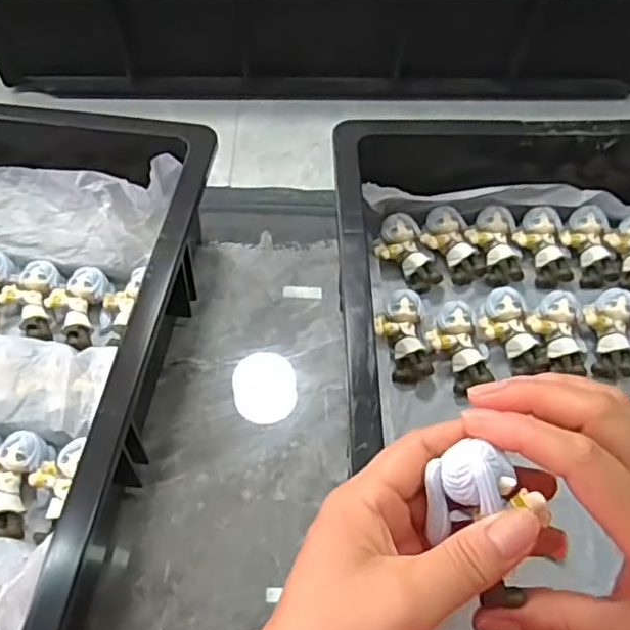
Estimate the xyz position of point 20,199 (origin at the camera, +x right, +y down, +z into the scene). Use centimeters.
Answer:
(-21.0, -8.1, 45.9)

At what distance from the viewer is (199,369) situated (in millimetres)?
439

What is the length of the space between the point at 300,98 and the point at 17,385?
0.35m

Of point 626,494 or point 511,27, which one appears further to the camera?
point 511,27

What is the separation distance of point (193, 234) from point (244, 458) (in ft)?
0.59

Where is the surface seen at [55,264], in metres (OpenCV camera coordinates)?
(-0.180, -0.034, 0.445)

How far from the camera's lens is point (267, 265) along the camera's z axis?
49.2cm

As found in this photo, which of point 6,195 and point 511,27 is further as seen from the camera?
point 511,27

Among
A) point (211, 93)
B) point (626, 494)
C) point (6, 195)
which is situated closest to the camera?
point (626, 494)

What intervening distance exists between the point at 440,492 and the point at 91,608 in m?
0.22

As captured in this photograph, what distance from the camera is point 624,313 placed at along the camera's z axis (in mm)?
445

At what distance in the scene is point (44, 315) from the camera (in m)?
0.43

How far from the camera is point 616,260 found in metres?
0.48

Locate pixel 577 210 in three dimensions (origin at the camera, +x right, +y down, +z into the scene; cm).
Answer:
(19.4, -7.7, 49.3)

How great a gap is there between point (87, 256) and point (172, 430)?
0.14 metres

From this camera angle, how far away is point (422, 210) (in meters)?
0.49

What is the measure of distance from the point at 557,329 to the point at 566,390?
0.658 ft

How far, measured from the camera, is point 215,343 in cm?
45.2

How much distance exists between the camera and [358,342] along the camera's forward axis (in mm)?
346

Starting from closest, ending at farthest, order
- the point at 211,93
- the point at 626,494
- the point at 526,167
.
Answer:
the point at 626,494, the point at 526,167, the point at 211,93

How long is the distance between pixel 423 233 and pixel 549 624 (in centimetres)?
30.0

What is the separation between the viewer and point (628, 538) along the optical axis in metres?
0.23
